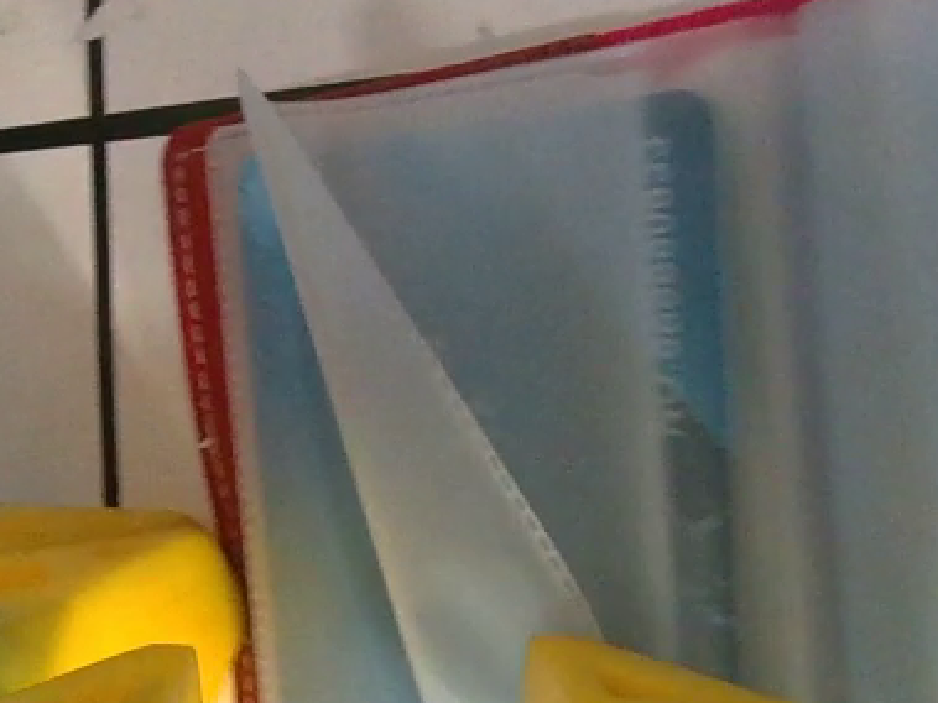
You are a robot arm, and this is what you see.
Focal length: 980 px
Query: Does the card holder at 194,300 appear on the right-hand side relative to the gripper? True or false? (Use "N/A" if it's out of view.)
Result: false
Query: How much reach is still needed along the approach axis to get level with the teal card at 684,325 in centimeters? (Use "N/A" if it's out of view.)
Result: The gripper's remaining advance to be level with the teal card at 684,325 is 0.8 cm.
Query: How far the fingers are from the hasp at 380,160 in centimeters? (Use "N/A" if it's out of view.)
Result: N/A
